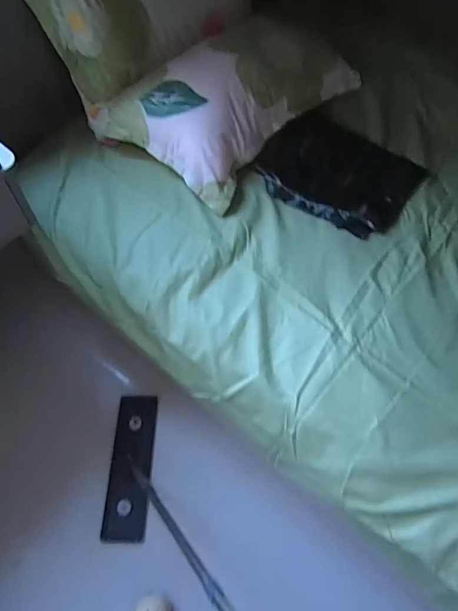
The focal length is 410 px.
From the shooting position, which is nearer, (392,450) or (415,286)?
(392,450)

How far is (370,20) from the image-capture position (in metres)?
1.255

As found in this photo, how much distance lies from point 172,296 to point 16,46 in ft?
2.181

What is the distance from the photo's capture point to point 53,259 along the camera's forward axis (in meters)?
1.060

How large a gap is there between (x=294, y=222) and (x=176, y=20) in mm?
615

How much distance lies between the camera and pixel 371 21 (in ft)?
4.117

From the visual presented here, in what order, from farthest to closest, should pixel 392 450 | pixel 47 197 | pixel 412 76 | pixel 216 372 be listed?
pixel 412 76 > pixel 47 197 > pixel 216 372 > pixel 392 450

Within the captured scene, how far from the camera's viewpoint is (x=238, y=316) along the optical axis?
0.923 metres

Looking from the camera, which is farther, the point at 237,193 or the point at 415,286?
the point at 237,193

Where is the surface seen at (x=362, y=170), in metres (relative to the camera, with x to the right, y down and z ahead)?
(0.349, -0.352, 1.078)

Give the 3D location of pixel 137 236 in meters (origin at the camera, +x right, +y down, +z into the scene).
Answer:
(-0.217, -0.162, 0.978)

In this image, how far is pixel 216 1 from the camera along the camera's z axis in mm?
1093

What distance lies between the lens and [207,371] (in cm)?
92.6

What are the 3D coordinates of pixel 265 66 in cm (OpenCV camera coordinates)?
(9.1, -59.1, 102.4)

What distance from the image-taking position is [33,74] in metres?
0.982

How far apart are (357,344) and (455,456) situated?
0.275 m

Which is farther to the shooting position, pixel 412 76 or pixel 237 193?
pixel 412 76

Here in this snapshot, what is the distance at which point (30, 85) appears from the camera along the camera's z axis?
0.988m

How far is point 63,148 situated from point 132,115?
219mm

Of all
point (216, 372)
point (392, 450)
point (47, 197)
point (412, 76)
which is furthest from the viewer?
point (412, 76)

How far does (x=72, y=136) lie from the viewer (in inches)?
42.67

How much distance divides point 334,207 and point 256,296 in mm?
299

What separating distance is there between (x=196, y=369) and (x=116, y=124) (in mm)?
626
